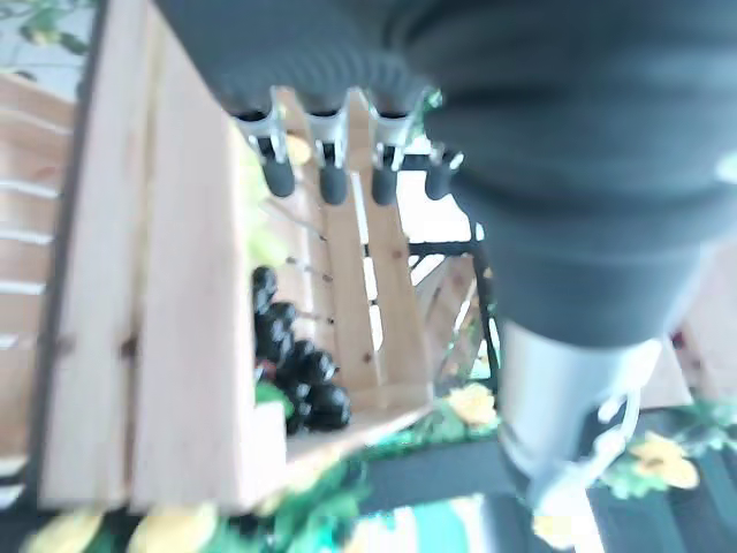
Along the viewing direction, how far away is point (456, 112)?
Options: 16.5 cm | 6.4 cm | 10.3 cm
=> 6.4 cm
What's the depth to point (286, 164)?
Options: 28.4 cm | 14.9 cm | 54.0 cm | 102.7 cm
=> 14.9 cm
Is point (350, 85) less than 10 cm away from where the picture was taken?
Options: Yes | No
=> Yes
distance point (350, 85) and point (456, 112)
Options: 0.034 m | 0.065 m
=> 0.034 m
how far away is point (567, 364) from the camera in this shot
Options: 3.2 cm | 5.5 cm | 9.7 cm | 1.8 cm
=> 9.7 cm
